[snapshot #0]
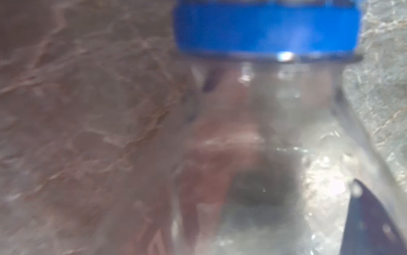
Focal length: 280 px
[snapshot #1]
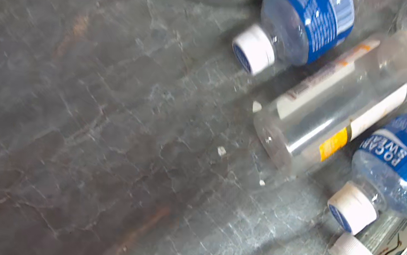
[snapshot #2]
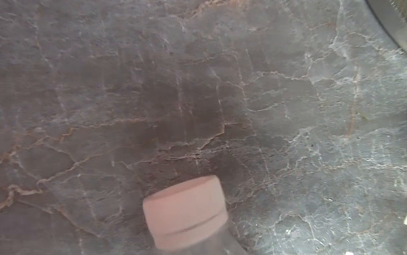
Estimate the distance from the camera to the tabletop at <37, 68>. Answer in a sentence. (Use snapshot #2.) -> The depth at the tabletop at <37, 68> is 16.0 centimetres.
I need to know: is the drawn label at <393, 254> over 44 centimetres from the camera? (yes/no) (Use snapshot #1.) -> No.
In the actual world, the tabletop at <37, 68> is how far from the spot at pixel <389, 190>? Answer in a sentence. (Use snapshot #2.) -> The direct distance between the tabletop at <37, 68> and the spot at pixel <389, 190> works out to 20.8 centimetres.
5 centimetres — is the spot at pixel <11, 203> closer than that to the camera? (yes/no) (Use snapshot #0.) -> No.
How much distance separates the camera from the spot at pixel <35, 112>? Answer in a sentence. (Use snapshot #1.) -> Along the camera's viewing axis, the spot at pixel <35, 112> is 26.9 centimetres out.
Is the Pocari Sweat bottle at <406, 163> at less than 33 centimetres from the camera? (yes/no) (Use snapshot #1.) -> Yes.
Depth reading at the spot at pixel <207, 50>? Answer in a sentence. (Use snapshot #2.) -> The z-distance from the camera to the spot at pixel <207, 50> is 16.2 centimetres.
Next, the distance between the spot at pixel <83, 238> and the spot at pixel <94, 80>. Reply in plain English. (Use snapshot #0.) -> Straight-line distance, the spot at pixel <83, 238> to the spot at pixel <94, 80>: 5.6 centimetres.
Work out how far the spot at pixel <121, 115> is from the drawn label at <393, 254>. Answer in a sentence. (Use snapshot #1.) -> Between the spot at pixel <121, 115> and the drawn label at <393, 254>, the distance is 24.2 centimetres.
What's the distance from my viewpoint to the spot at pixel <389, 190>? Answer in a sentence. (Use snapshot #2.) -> In camera coordinates, the spot at pixel <389, 190> has a depth of 15.7 centimetres.
